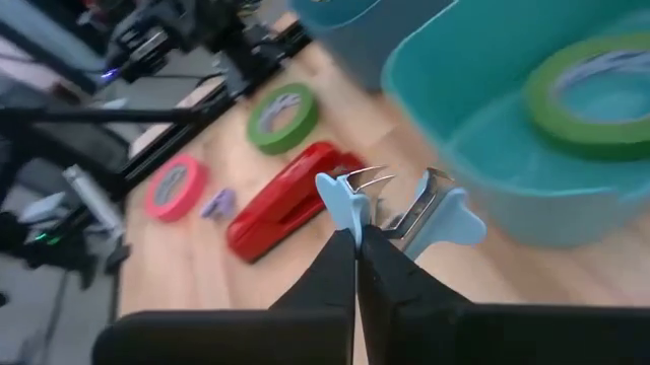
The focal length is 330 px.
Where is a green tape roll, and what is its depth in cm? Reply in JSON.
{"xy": [274, 142], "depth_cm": 46.0}
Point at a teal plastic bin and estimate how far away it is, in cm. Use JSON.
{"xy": [556, 197], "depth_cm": 15.6}
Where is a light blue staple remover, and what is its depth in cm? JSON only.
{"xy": [439, 219], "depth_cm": 12.6}
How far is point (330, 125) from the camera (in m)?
0.454
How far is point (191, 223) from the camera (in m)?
0.498
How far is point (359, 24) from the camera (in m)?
0.338
